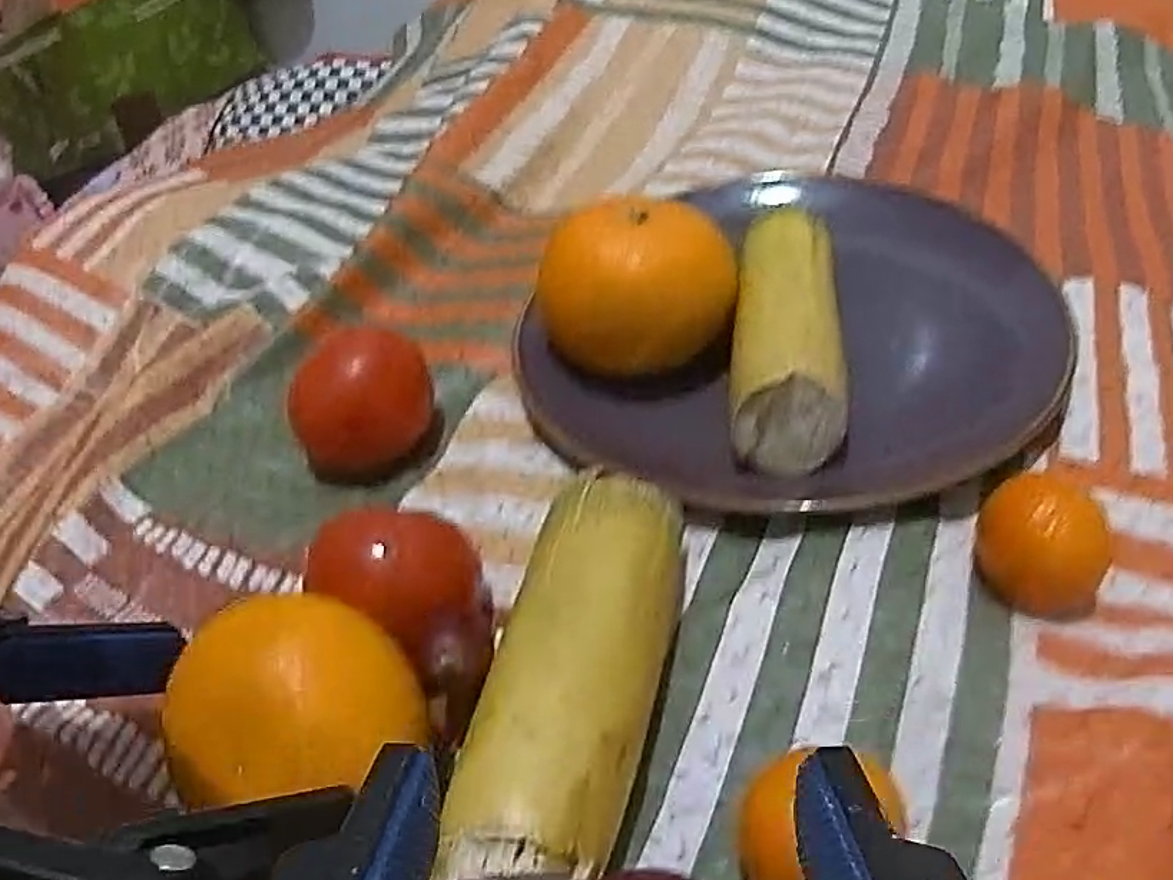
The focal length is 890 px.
If the plate located at <958, 333> were pushed directly away from the centre of the photo, which way would it move in the image, left or right?
[A] right
[B] left
[A] right
Pulling the plate located at <958, 333> to centre it in the picture: is the trailing edge its left or right side?
[A] right
[B] left
[A] right
Scanning the photo bottom row first and moving up, which gets encountered earlier, the orange located at <639, 281> or the yellow-green cut stalk located at <536, 799>?
[A] the orange
[B] the yellow-green cut stalk
[B] the yellow-green cut stalk
If the camera's view of one object were obstructed by the other after lining them up, which would be getting obstructed, the yellow-green cut stalk located at <536, 799> or the orange located at <639, 281>?
[A] the orange
[B] the yellow-green cut stalk
[A] the orange
Suppose a depth-based mist overlay is applied to the picture. Which of the orange located at <639, 281> or the yellow-green cut stalk located at <536, 799> would be hidden more by the mist?
[A] the orange
[B] the yellow-green cut stalk
[A] the orange
